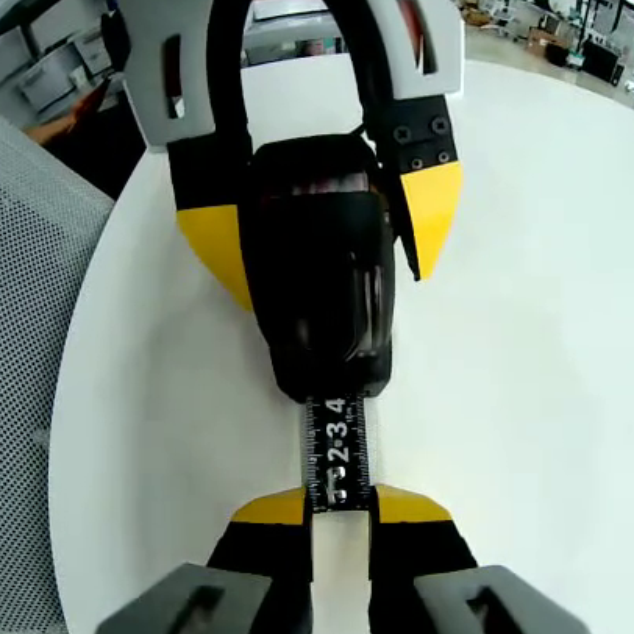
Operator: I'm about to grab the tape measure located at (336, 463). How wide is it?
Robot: Approx. 0.023 m.
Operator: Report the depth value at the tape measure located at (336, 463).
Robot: Approx. 0.119 m.
